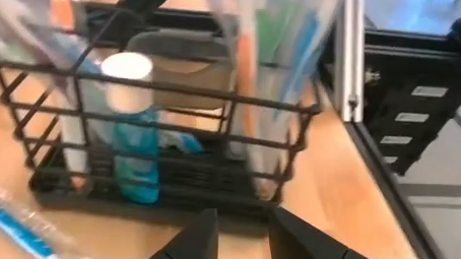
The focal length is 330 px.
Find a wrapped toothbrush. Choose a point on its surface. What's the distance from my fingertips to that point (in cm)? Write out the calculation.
Where the fingertips would meet: at (246, 216), depth: about 11.0 cm
Wrapped toothbrush: at (10, 221), depth: about 19.6 cm
Ahead = object depth - fingertip depth = 19.6 - 11.0 = 8.6 cm
Right of the fingertips: about -13.4 cm
Down from the fingertips: about 1.9 cm
Total distance = sqrt(ahead^2 + right^2 + down^2) = sqrt(8.6^2 + (-13.4)^2 + 1.9^2) = 16.0 cm
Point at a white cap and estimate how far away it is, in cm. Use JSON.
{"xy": [129, 69], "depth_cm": 15.0}
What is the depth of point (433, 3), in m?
3.439
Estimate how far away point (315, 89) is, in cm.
35.1
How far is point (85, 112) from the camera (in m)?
0.158
